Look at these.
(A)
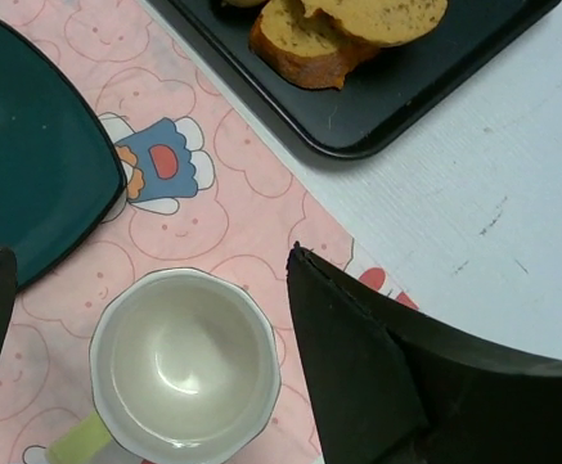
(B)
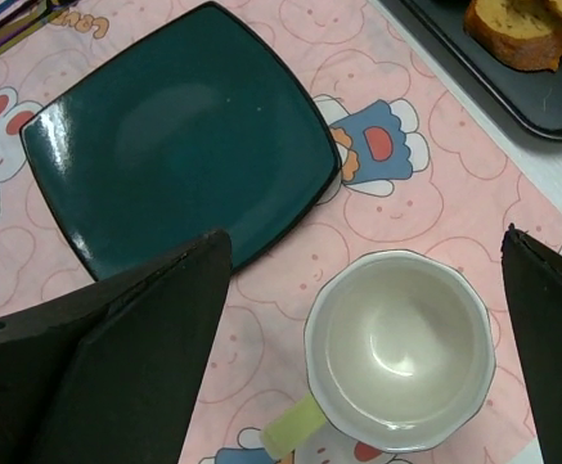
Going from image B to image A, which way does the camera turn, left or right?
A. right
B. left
A
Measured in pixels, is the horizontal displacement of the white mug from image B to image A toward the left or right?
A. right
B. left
B
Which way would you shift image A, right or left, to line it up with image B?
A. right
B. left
A
